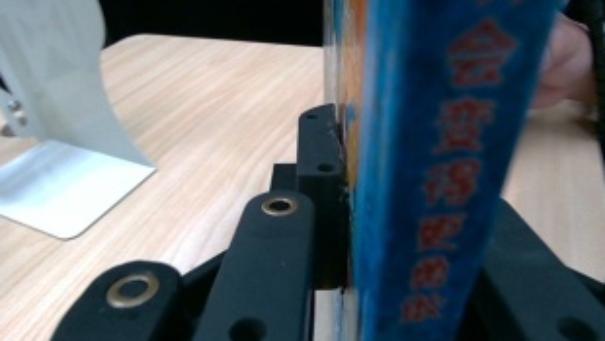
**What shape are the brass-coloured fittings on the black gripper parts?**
Round, like rings

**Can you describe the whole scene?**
A blue object with red characters along its spine stands upright between black gripper parts over a light wood-grain table. A bent white metal piece, like a bookend, sits on the left, and part of a hand is visible at the upper right. The background at the top is dark.

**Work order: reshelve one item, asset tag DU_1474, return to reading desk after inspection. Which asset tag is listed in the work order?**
DU_1474

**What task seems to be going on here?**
A black gripper is holding or closing around a blue book-like object standing upright above a table.

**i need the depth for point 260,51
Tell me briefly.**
Depth: 0.535 metres.

